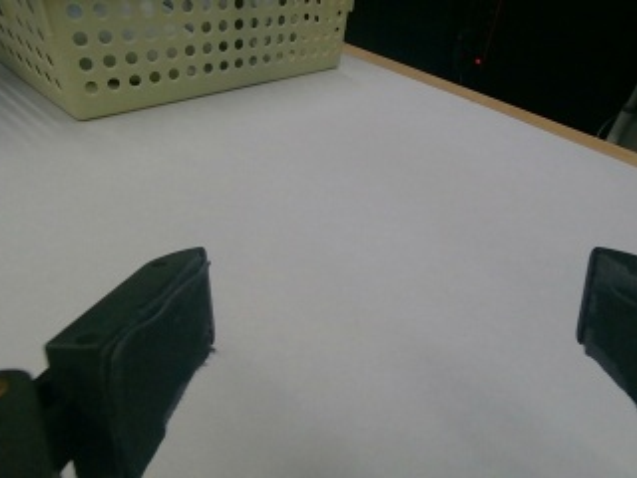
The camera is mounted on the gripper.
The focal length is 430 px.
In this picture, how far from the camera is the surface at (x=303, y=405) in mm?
Approx. 157 millimetres.
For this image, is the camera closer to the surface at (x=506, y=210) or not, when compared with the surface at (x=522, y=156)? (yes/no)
Yes.
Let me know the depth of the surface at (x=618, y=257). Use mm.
Approx. 83 millimetres.
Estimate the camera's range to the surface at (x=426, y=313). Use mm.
Approx. 196 millimetres.
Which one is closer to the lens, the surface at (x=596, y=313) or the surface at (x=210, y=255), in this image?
The surface at (x=596, y=313).
